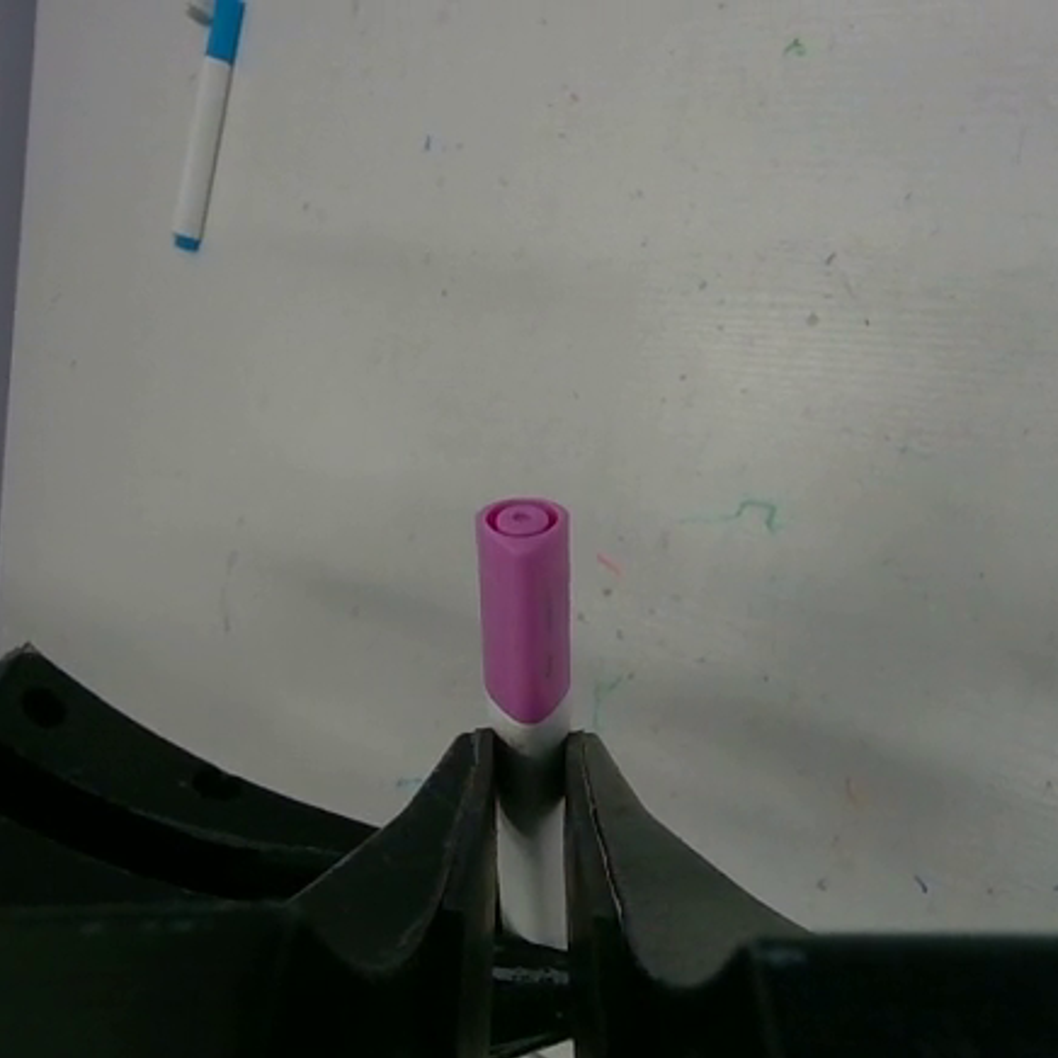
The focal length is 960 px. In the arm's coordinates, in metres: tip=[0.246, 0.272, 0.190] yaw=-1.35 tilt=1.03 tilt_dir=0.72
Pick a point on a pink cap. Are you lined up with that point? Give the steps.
Pink cap: at (522, 532)
Where the gripper would land, going straight down: (896, 644)
Offset right in the image ≈ 0.018 m, after correcting for the viewing angle (in raw pixels, the point is left of the landing spot)
Offset up in the image ≈ 0.027 m
Image right, in the arm's axes = (cos(yaw), sin(yaw)) = (cos(-1.35), sin(-1.35)) = (0.219, -0.976)
Image up, in the arm's axes = (-sin(yaw), cos(yaw)) = (0.976, 0.219)
Move = offset right × image right + offset up × image up = 0.018 × (0.219, -0.976) + 0.027 × (0.976, 0.219) = (0.030, -0.012) m
Target = tip + move = (0.246, 0.272) + (0.030, -0.012) = (0.276, 0.260) m
Length of the move = √(0.030² + (-0.012)²) = 0.032 m
Lined up (within 0.02 m)? 0.032 ≥ 0.02, so no
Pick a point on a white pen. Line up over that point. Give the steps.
White pen: at (192, 200)
Where the gripper would land, going straight down: (896, 644)
Offset right in the image ≈ -0.346 m
Offset up in the image ≈ 0.209 m
Image right, in the arm's axes = (cos(yaw), sin(yaw)) = (cos(-1.35), sin(-1.35)) = (0.219, -0.976)
Image up, in the arm's axes = (-sin(yaw), cos(yaw)) = (0.976, 0.219)
Move = offset right × image right + offset up × image up = -0.346 × (0.219, -0.976) + 0.209 × (0.976, 0.219) = (0.128, 0.383) m
Target = tip + move = (0.246, 0.272) + (0.128, 0.383) = (0.374, 0.655) m
Length of the move = √(0.128² + 0.383²) = 0.404 m
Already lined up (within 0.02 m)? 0.404 ≥ 0.02, so no
